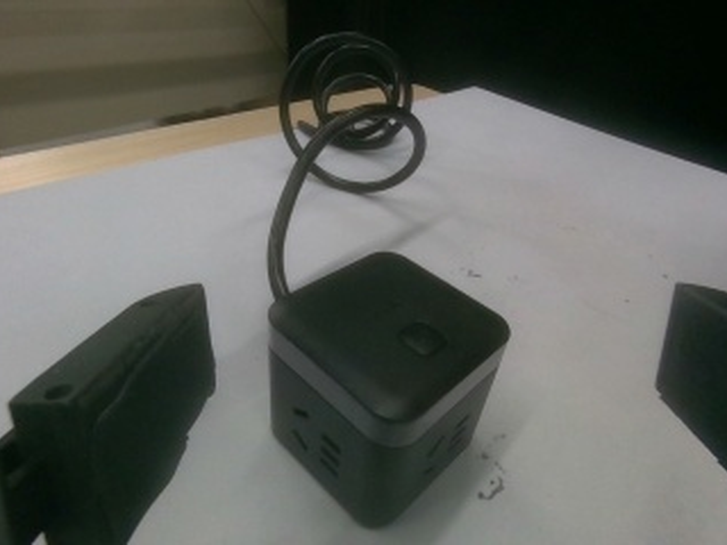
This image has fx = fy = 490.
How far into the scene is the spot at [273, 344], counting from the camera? 15.1 cm
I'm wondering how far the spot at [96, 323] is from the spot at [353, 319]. 13.2 cm
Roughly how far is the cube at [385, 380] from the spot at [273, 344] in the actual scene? 3.9 cm
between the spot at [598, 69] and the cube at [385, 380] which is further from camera the spot at [598, 69]
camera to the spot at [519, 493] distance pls 17.1 cm
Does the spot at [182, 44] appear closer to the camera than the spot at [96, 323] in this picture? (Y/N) N
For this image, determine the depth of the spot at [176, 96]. 152.8 cm
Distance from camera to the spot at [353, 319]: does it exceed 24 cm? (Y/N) N
